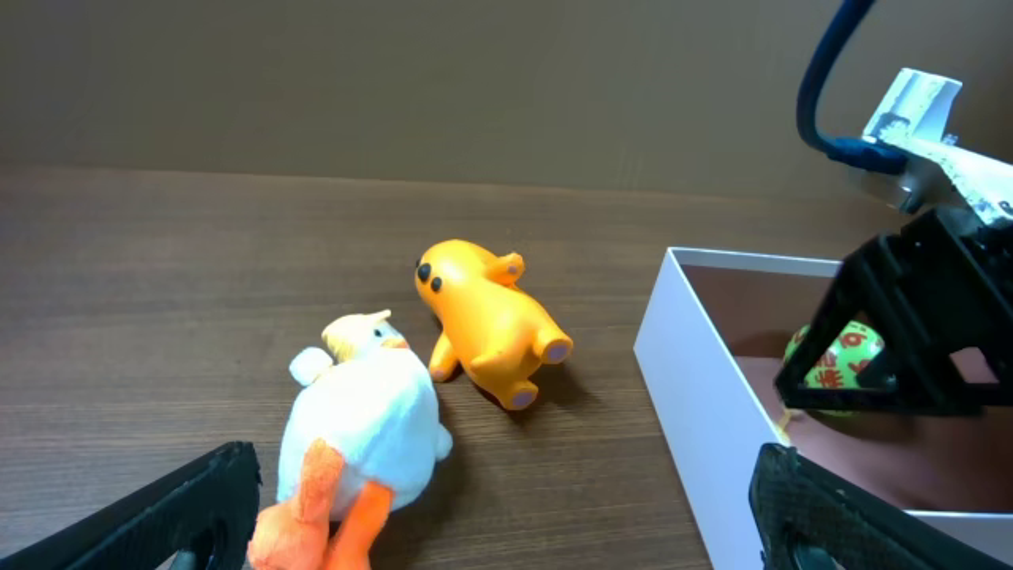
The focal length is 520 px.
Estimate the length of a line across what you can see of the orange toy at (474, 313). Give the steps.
True span ~ 13.0 cm
Opposite edges: (434, 246), (529, 404)
Span in the image = sqrt((529 - 434)**2 + (404 - 246)**2) = 184 px
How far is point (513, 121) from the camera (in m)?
0.584
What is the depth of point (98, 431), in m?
0.282
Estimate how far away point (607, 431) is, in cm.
32.5
